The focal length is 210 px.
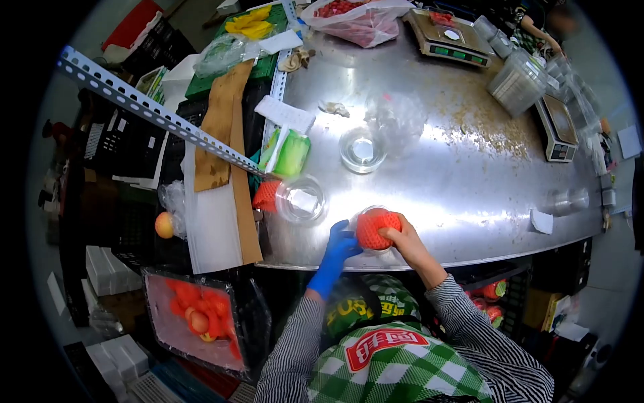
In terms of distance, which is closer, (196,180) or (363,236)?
(363,236)

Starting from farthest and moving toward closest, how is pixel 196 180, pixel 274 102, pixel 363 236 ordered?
pixel 274 102 > pixel 196 180 > pixel 363 236

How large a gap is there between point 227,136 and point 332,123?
1.004 feet

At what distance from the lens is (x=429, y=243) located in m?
0.526

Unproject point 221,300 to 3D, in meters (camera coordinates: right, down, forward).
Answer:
(-0.411, 0.347, 0.592)

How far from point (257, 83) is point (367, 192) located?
0.485 m

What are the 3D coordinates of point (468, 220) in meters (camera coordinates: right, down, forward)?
(0.401, 0.051, 0.530)

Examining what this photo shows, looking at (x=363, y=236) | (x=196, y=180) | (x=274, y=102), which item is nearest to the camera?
(x=363, y=236)

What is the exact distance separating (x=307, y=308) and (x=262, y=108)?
531 millimetres

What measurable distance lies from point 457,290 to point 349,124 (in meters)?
0.522

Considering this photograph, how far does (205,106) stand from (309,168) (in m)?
0.458

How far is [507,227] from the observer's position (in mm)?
516

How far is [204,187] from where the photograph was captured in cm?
47.8

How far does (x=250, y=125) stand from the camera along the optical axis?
0.531m

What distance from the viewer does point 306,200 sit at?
1.732 feet

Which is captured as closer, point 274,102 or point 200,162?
point 200,162

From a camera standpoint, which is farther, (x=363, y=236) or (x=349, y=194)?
(x=349, y=194)

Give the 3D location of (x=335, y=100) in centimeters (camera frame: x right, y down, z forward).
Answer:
(0.0, -32.7, 59.0)

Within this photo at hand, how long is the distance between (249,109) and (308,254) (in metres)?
0.455

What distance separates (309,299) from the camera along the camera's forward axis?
1.191ft

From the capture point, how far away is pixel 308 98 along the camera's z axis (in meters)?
0.591

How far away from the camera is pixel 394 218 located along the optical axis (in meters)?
0.398

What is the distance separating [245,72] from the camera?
50.8cm
